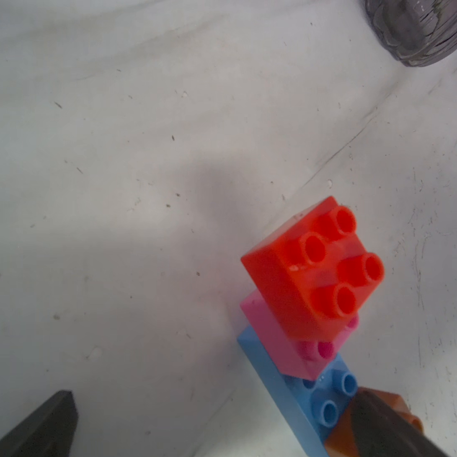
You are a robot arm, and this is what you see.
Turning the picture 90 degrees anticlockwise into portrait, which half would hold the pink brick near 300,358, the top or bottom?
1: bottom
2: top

2

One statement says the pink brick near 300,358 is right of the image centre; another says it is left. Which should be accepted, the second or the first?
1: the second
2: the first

2

